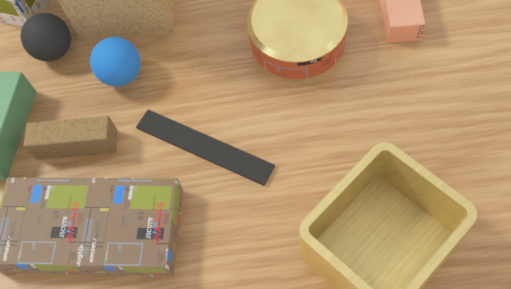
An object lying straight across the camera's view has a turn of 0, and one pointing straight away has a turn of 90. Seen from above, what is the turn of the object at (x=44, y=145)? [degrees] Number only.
3
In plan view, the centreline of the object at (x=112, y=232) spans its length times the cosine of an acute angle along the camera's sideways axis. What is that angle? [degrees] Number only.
2
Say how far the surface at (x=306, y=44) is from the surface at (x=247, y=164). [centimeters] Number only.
11
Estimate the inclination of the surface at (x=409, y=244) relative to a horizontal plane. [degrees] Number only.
0
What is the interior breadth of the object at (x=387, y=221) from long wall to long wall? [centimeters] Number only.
7
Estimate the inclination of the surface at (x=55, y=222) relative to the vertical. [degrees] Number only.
90
